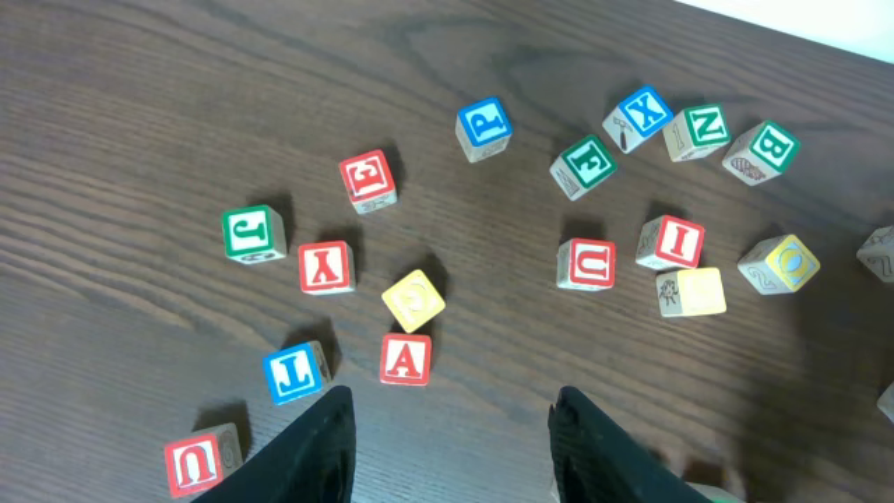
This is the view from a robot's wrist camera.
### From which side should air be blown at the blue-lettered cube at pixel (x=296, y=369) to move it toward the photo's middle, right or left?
left

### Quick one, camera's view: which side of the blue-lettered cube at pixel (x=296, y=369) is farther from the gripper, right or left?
left

